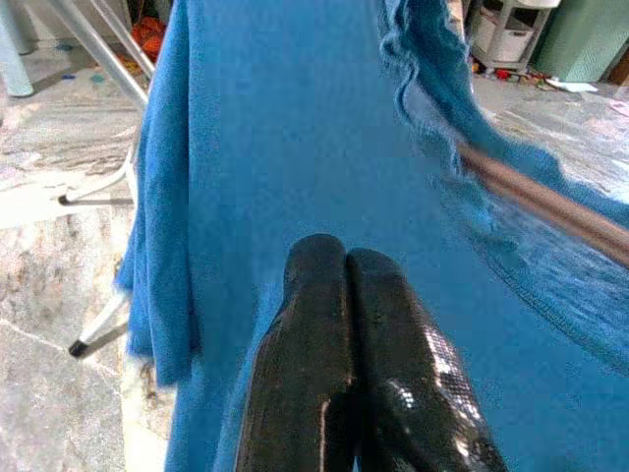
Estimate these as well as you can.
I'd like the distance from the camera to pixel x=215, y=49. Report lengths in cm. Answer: Around 14.7 cm.
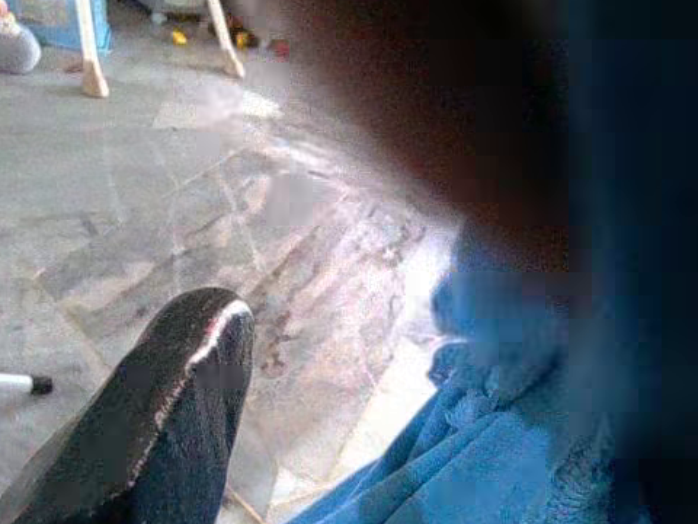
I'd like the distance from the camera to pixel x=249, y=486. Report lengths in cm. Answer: Around 86.0 cm.
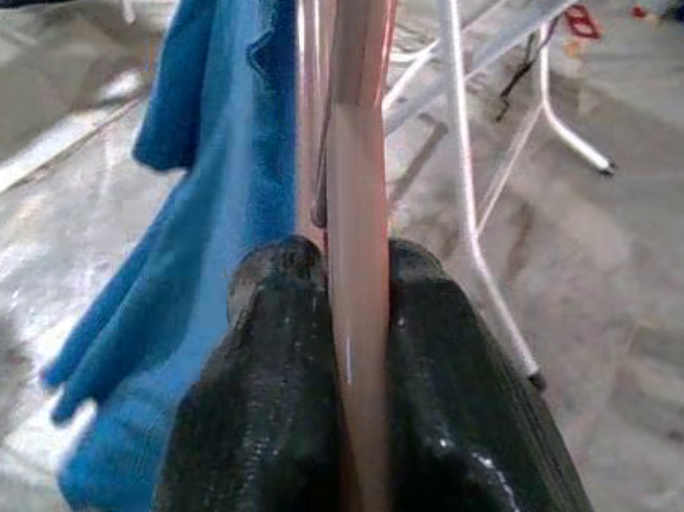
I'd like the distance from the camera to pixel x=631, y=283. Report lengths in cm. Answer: Around 116.4 cm.
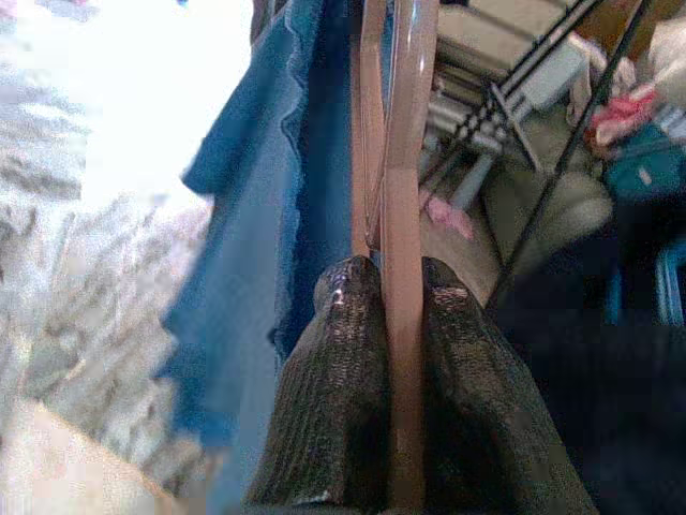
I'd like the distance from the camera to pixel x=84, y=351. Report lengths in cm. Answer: Around 82.0 cm.
